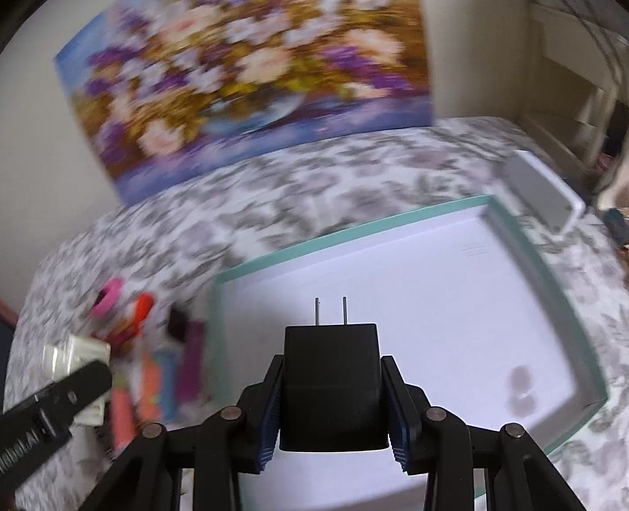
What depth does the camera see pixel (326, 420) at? 81 millimeters
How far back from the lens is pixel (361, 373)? 89 millimeters
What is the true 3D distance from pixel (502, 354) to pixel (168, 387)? 287 millimeters
